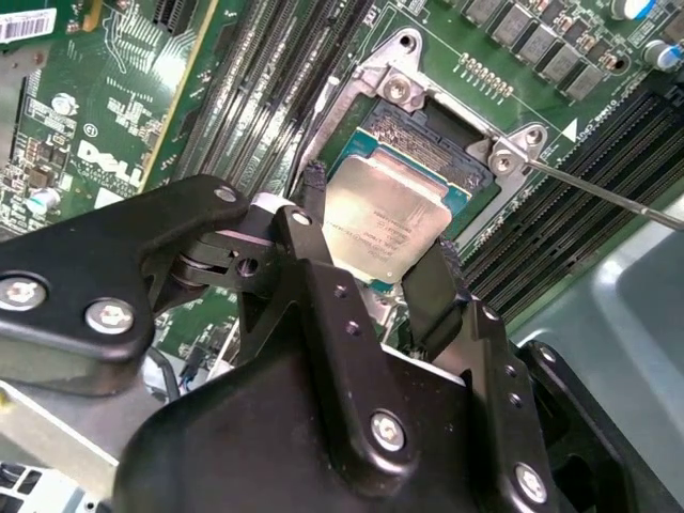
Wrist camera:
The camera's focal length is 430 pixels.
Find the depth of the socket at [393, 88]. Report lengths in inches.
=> About 5.4 inches.
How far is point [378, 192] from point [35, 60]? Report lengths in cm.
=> About 10.8 centimeters.
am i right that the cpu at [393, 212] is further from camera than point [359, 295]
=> Yes.
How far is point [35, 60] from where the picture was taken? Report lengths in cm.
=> About 12.1 centimeters.
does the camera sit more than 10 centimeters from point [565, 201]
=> Yes.
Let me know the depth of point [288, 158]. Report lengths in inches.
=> About 6.2 inches.
